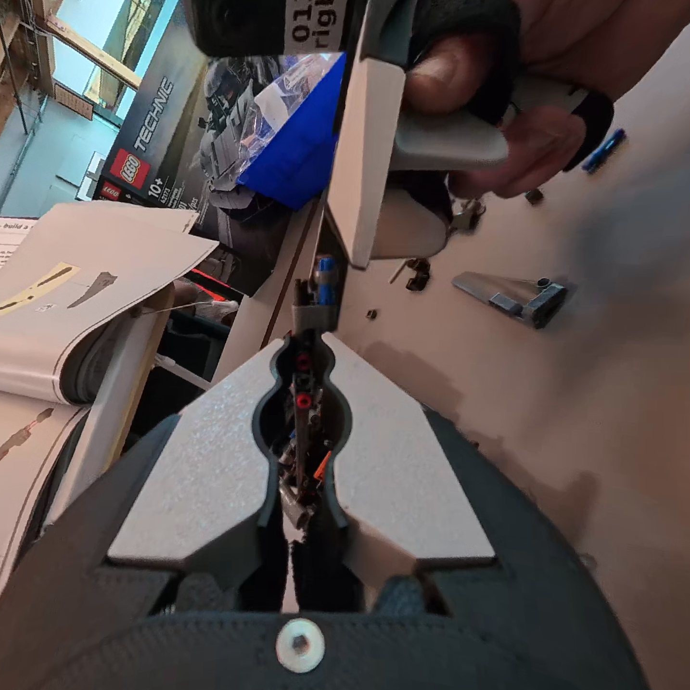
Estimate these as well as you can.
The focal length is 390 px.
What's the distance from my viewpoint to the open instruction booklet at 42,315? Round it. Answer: The open instruction booklet at 42,315 sits about 0.31 meters away.
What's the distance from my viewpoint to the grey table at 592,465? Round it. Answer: The grey table at 592,465 sits about 0.19 meters away.
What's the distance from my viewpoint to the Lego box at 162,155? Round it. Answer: The Lego box at 162,155 sits about 0.53 meters away.
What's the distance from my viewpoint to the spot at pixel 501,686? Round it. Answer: The spot at pixel 501,686 sits about 0.04 meters away.
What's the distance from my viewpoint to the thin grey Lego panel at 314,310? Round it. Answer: The thin grey Lego panel at 314,310 sits about 0.13 meters away.
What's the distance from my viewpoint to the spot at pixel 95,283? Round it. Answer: The spot at pixel 95,283 sits about 0.36 meters away.
